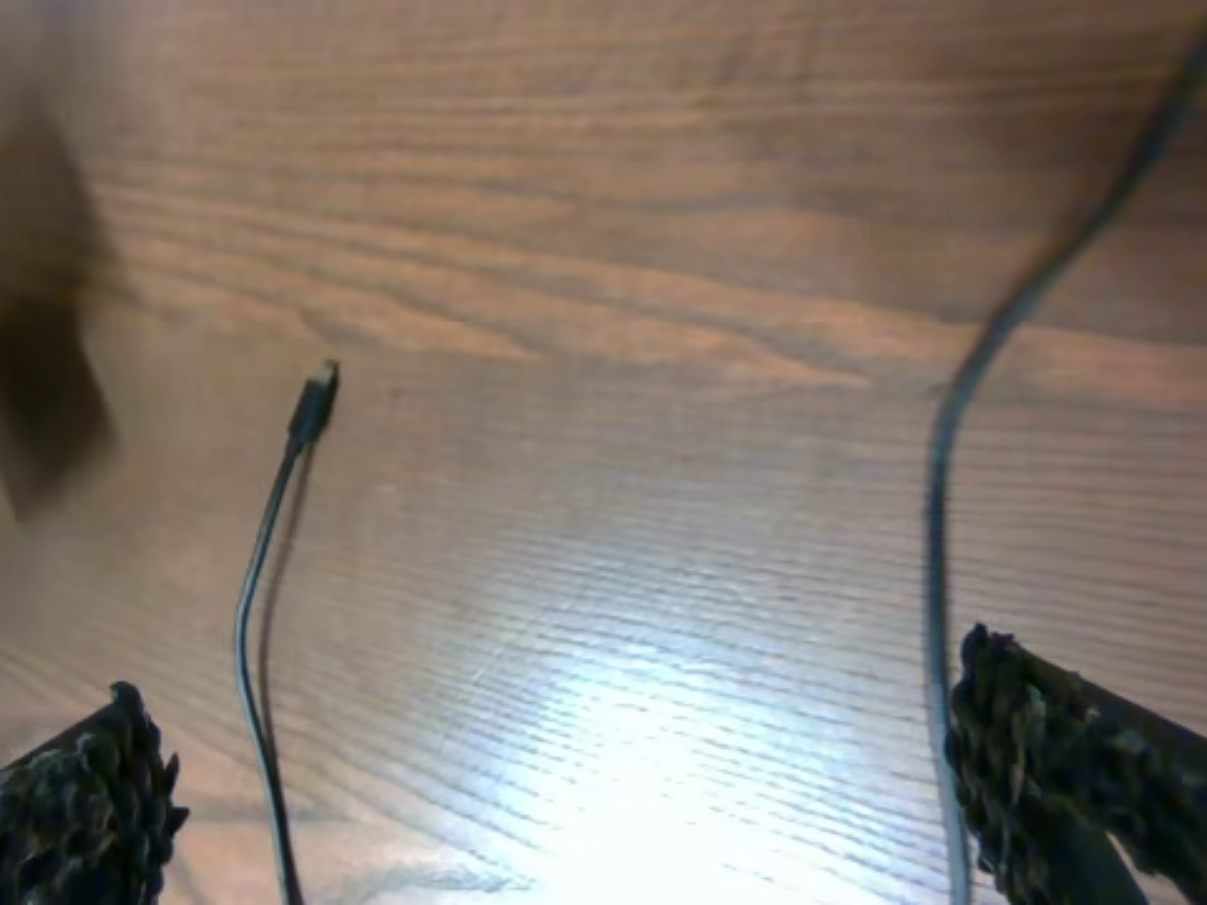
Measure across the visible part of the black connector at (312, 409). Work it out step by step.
Real span ≈ 3.5 cm
Endpoints: (299, 445), (332, 360)
Span in the image = √((332 − 299)² + (445 − 360)²) = 91 px
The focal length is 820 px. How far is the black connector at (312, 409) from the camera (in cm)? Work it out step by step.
Distance from the camera = focal length × real span ÷ span in the image = 820 × 3.5 ÷ 91 = 31.5 cm
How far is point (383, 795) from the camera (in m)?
0.303
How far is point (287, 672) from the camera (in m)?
0.322
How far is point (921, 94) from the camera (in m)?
0.230
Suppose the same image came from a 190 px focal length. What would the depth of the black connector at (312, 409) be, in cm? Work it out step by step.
Distance from the camera = focal length × real span ÷ span in the image = 190 × 3.5 ÷ 91 = 7.3 cm
